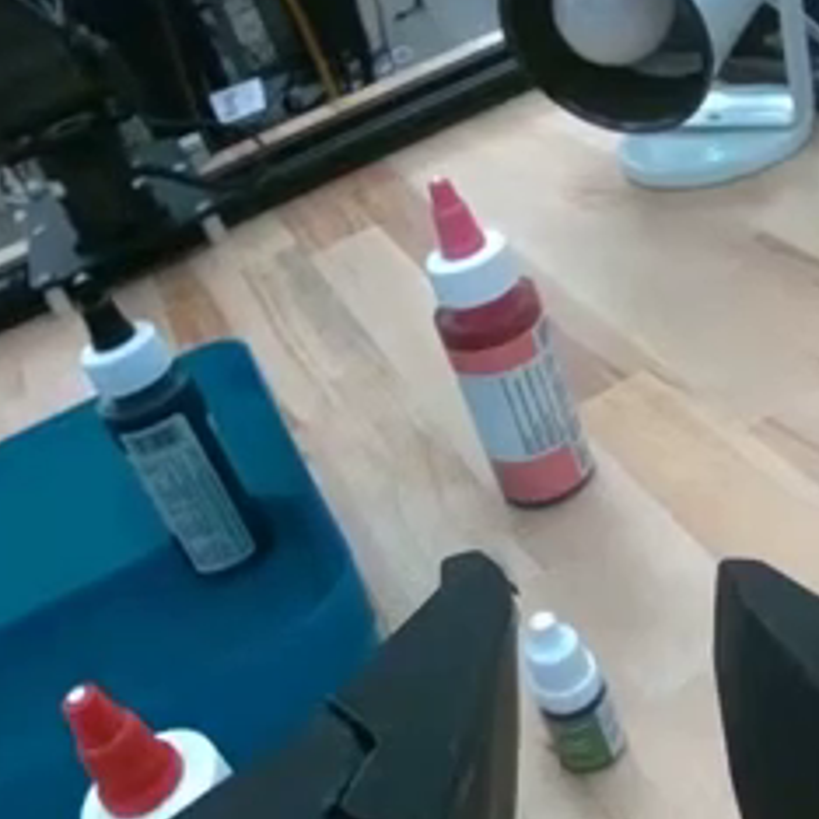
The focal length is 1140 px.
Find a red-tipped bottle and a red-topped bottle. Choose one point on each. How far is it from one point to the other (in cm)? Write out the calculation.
Red-tipped bottle: pixel (148, 768), depth ≈ 20.3 cm
Red-topped bottle: pixel (491, 323), depth ≈ 36.1 cm
Difference in the image plane ≈ 10.9 cm
Depth difference = 36.1 - 20.3 = 15.8 cm
Straight-line distance = √(difference in the image plane² + depth difference²) = √(10.9² + 15.8²) = 19.2 cm
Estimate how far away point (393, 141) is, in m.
0.772
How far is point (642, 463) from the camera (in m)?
0.405
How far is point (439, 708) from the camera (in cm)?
7.5
